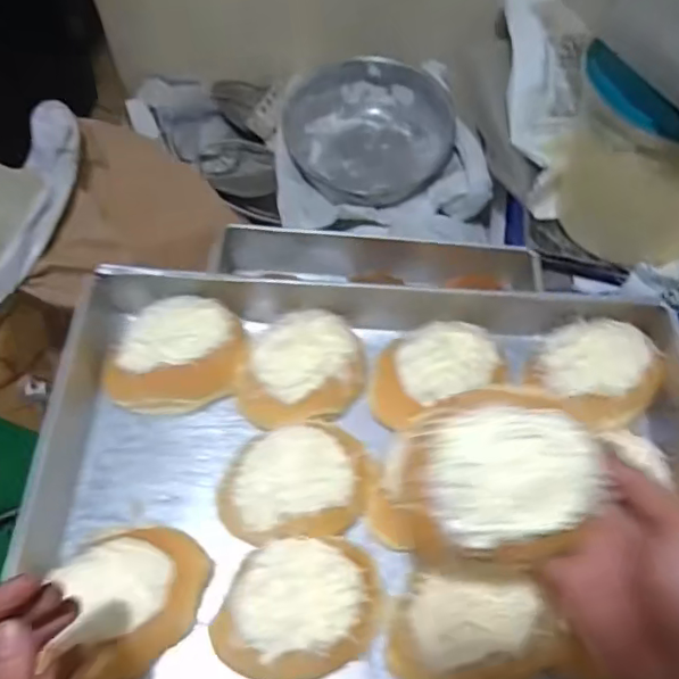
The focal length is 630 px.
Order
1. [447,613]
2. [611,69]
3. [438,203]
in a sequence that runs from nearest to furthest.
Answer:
[447,613], [611,69], [438,203]

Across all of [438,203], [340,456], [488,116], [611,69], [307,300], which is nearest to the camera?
[340,456]

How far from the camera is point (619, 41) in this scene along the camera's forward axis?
2.500ft

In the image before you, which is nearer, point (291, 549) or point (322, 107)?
point (291, 549)

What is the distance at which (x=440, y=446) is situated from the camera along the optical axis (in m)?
0.346

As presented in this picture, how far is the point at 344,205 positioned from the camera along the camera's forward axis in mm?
1220

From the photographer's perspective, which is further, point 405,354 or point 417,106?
point 417,106

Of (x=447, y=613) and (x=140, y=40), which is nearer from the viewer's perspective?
(x=447, y=613)

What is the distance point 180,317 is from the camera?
0.543 m

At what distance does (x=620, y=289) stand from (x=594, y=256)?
0.066 m

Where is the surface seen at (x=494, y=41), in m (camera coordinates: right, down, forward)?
(0.249, -0.480, 1.029)

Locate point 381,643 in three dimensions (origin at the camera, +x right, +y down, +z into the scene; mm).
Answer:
(31, 227, 470)

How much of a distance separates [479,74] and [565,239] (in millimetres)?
302

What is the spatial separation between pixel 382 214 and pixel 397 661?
0.912 meters

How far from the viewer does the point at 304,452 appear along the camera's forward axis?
0.493m

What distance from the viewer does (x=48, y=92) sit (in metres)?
2.108

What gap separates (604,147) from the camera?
83.3 centimetres

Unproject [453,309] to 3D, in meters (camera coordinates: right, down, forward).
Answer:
(0.116, -0.030, 0.648)

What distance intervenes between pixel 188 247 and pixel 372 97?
0.530 m

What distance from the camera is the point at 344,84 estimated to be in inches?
50.74

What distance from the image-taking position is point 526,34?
3.320ft

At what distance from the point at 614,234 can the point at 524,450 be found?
2.312ft

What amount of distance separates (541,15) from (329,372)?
796 millimetres
